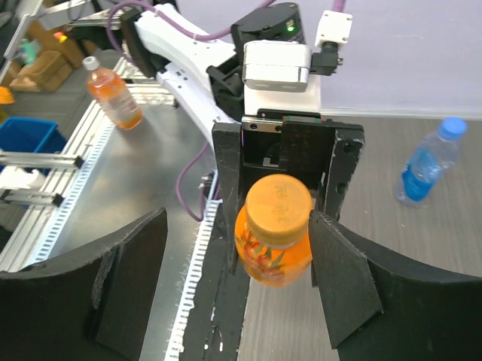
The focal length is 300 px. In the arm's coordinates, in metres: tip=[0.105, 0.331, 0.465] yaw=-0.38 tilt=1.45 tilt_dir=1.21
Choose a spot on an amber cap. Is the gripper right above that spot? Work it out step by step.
Amber cap: pixel (279, 204)
Going straight down, the gripper lands at: (247, 254)
Offset right in the image ≈ 0.022 m
Offset up in the image ≈ 0.014 m
Image right, in the arm's axes = (cos(yaw), sin(yaw)) = (cos(-0.38), sin(-0.38)) = (0.929, -0.371)
Image up, in the arm's axes = (-sin(yaw), cos(yaw)) = (0.371, 0.929)
Move = offset right × image right + offset up × image up = 0.022 × (0.929, -0.371) + 0.014 × (0.371, 0.929) = (0.026, 0.005) m
Goal = tip + move = (0.105, 0.331) + (0.026, 0.005) = (0.131, 0.336) m
Length of the move = √(0.026² + 0.005²) = 0.026 m
Lined up (within 0.02 m)? 0.026 ≥ 0.02, so no
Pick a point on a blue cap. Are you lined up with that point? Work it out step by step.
Blue cap: pixel (453, 128)
Going straight down, the gripper lands at: (247, 254)
Offset right in the image ≈ 0.290 m
Offset up in the image ≈ 0.236 m
Image right, in the arm's axes = (cos(yaw), sin(yaw)) = (cos(-0.38), sin(-0.38)) = (0.929, -0.371)
Image up, in the arm's axes = (-sin(yaw), cos(yaw)) = (0.371, 0.929)
Move = offset right × image right + offset up × image up = 0.290 × (0.929, -0.371) + 0.236 × (0.371, 0.929) = (0.357, 0.112) m
Goal = tip + move = (0.105, 0.331) + (0.357, 0.112) = (0.462, 0.443) m
Length of the move = √(0.357² + 0.112²) = 0.374 m
Lined up (within 0.02 m)? 0.374 ≥ 0.02, so no
